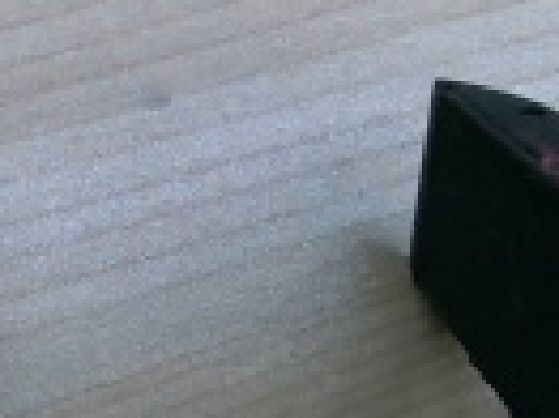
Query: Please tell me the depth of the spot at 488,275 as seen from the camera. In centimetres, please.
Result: 10.4cm
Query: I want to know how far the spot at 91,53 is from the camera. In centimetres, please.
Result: 15.0cm
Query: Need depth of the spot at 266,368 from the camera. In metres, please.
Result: 0.142m
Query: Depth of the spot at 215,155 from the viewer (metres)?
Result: 0.150m
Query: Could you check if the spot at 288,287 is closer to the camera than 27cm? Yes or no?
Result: Yes
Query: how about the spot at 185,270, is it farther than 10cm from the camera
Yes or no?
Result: Yes
